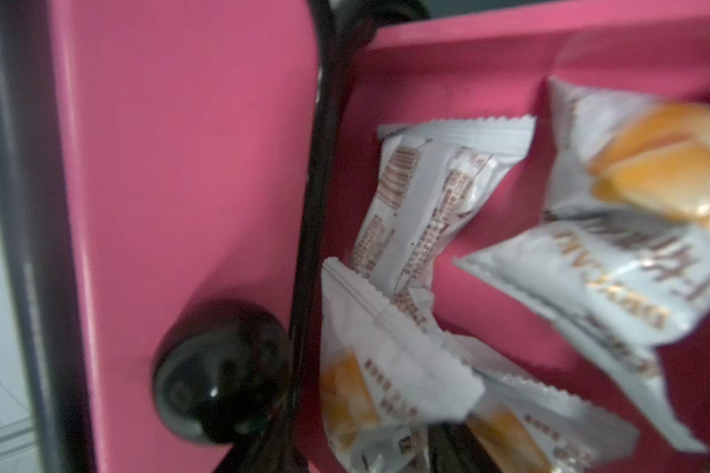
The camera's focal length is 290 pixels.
the move, not forward, that aims the claw at the white cookie packet at (636,256)?

Right 2.3 inches / up 2.4 inches.

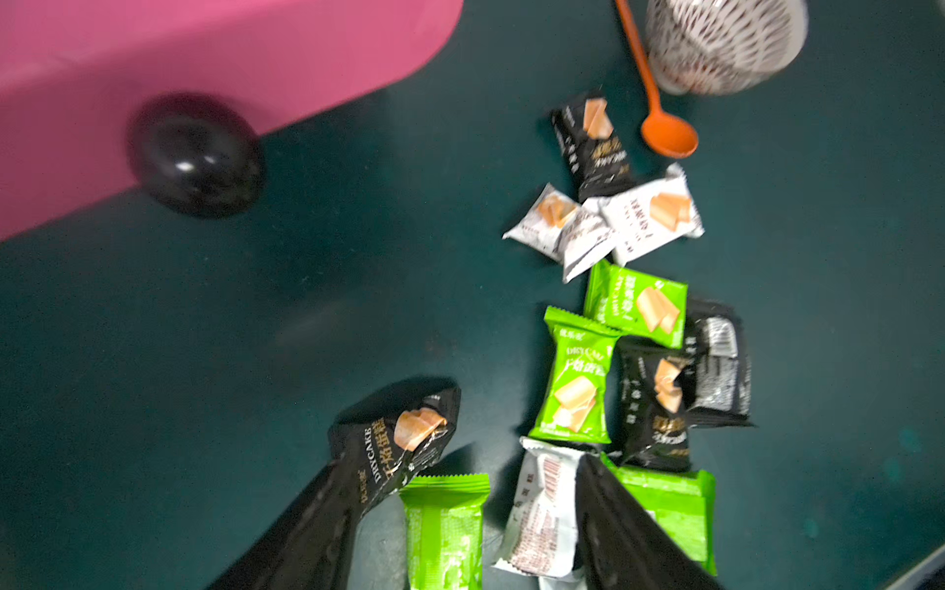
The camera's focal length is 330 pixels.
the move, not forward, that aims the claw at the white cookie packet at (651,214)?

Right 5.3 inches / up 0.9 inches.

